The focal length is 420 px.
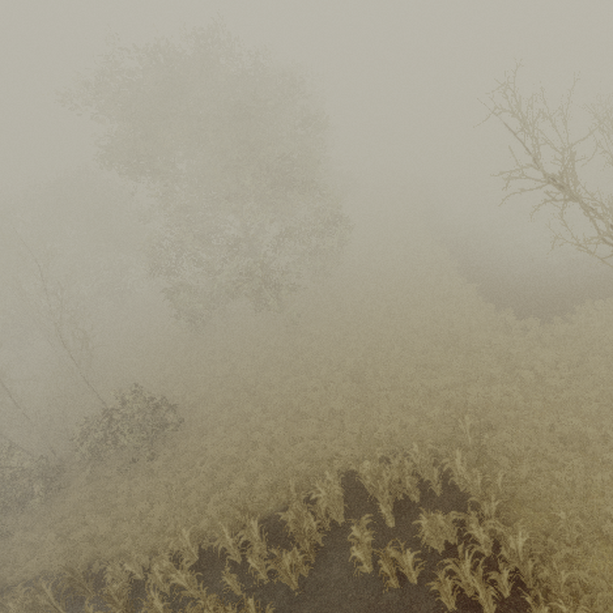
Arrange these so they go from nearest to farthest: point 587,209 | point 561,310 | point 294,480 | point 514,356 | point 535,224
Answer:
point 587,209 < point 294,480 < point 514,356 < point 561,310 < point 535,224

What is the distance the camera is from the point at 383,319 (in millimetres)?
25012

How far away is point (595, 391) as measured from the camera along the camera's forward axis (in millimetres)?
14450

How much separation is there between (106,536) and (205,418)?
256 inches

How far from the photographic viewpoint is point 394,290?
91.8 ft

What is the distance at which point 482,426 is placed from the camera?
50.4 ft

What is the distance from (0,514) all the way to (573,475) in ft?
78.6

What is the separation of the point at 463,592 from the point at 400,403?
8.02 meters

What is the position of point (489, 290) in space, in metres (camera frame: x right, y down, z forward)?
(11.02, -0.97, 24.12)

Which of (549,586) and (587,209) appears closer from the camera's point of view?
(587,209)

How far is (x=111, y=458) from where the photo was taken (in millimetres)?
22091

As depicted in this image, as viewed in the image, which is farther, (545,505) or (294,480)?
(294,480)

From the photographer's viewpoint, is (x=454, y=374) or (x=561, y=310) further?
(x=561, y=310)

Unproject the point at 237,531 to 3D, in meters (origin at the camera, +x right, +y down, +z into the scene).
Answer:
(-2.29, 7.65, 15.17)

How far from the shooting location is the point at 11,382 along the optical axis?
23.0 metres

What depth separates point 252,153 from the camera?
22609mm

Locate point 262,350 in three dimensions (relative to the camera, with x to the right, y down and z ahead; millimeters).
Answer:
(-2696, 2730, 27156)

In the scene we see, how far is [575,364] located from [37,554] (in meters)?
23.0

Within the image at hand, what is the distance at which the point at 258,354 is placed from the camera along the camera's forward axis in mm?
26604

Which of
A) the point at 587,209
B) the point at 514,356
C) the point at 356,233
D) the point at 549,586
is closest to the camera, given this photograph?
the point at 587,209
